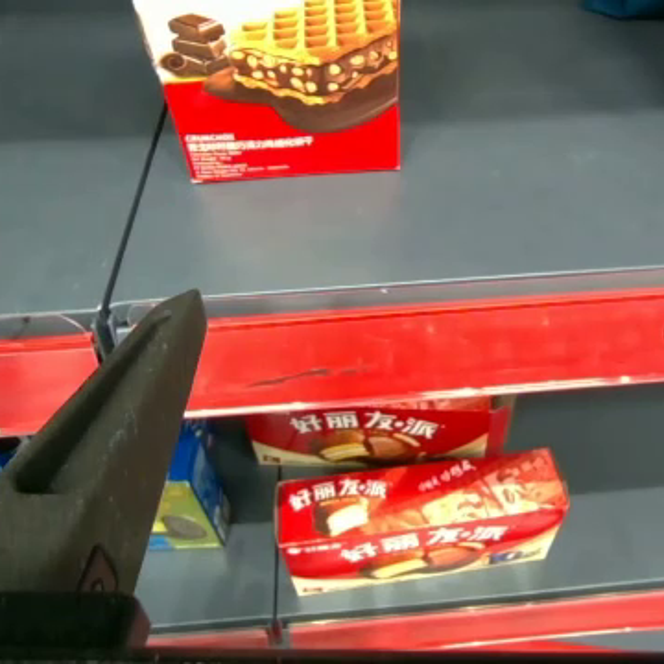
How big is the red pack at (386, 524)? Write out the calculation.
True size ≈ 23.6 cm
Opposite edges: (279, 540), (566, 499)
Size in pixels = √((566 - 279)² + (540 - 499)²) = 290 px
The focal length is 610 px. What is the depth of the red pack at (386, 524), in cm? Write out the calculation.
Distance from the camera = focal length × true size / size in pixels = 610 × 23.6 / 290 = 49.6 cm
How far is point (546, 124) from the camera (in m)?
0.314
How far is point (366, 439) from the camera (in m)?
0.568
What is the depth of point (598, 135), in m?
0.307
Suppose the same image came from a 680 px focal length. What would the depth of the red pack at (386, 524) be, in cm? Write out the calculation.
Distance from the camera = focal length × true size / size in pixels = 680 × 23.6 / 290 = 55.3 cm
